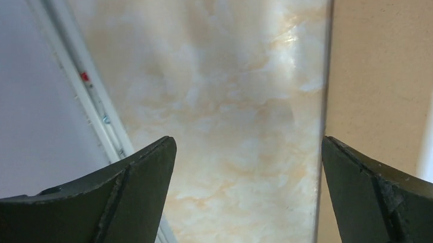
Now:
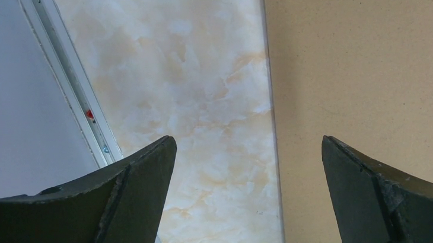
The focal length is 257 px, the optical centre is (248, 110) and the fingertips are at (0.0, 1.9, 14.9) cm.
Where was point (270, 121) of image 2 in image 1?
[320, 104]
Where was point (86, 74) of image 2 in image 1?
[77, 22]
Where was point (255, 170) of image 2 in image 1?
[291, 162]
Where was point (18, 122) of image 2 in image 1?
out of view
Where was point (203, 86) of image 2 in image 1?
[235, 51]
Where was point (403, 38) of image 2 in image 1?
out of view
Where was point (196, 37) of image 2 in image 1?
out of view
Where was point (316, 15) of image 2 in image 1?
out of view
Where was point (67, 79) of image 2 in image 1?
[56, 31]
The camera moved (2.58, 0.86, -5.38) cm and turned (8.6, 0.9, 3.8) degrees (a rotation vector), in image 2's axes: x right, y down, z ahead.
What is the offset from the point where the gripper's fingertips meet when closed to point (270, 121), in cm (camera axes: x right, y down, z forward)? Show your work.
In image 1: (320, 104)
Lens distortion: small
Without the rotation = (320, 104) rotated by (-8.6, -0.9, -3.8) degrees = (317, 138)
Shift in x = 317 - 270 = 47 px
Pixels from centre = 317 - 248 = 69 px
Depth = (focal length * move right - pixels from centre * move ahead) / shift = (257 * 2.58 - 69 * (-5.38)) / 47 = (663.06 - (-371.22)) / 47 = 1034.28 / 47 = 22.0 cm
Right of the camera = (x - centre x) * depth / focal length = (270 - 248) * 22.0 / 257 = 1.9 cm
Down from the camera = (y - centre y) * depth / focal length = (121 - 110) * 22.0 / 257 = 0.9 cm
From the fingertips = (right, down, depth) - fingertips = (1.9, 0.9, 22.0) - (0.0, 1.9, 14.9) = (1.9, -1.0, 7.1) cm
Would closing now pinch that exact spot? no
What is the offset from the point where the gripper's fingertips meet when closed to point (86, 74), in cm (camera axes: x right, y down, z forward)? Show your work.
In image 1: (77, 22)
Lens distortion: small
Without the rotation = (77, 22) rotated by (-8.6, -0.9, -3.8) degrees = (73, 74)
Shift in x = 73 - 86 = -13 px
Pixels from centre = 73 - 248 = -175 px
Depth = (focal length * move right - pixels from centre * move ahead) / shift = (257 * 2.58 - (-175) * (-5.38)) / (-13) = (663.06 - 941.5) / (-13) = -278.44 / (-13) = 21.4 cm
Right of the camera = (x - centre x) * depth / focal length = (86 - 248) * 21.4 / 257 = -13.5 cm
Down from the camera = (y - centre y) * depth / focal length = (74 - 110) * 21.4 / 257 = -3.0 cm
From the fingertips = (right, down, depth) - fingertips = (-13.5, -3.0, 21.4) - (0.0, 1.9, 14.9) = (-13.5, -4.9, 6.5) cm
Would closing now pinch that exact spot? no
